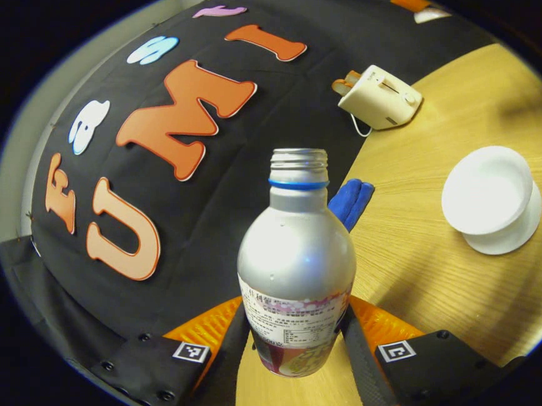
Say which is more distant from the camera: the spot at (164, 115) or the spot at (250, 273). spot at (164, 115)
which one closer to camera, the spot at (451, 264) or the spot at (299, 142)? spot at (451, 264)
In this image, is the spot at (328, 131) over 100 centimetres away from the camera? No.
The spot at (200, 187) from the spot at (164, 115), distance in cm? 27
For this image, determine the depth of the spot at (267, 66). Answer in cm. 50
